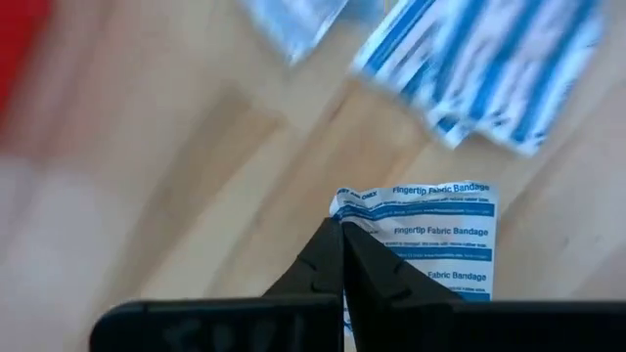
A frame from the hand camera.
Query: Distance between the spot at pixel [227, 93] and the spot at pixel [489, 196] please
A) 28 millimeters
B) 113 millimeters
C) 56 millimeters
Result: B
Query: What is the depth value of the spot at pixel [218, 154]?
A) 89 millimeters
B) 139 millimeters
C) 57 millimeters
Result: B
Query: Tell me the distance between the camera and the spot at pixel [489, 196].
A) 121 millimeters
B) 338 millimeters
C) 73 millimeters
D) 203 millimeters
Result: A
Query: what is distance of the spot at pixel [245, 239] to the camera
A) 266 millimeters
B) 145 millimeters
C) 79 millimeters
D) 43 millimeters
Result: B
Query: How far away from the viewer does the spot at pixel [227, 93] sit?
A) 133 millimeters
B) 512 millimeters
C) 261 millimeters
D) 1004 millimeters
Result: A
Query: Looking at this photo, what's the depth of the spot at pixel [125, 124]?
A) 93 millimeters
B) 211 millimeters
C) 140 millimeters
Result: C
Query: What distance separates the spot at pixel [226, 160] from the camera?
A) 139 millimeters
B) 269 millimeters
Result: A
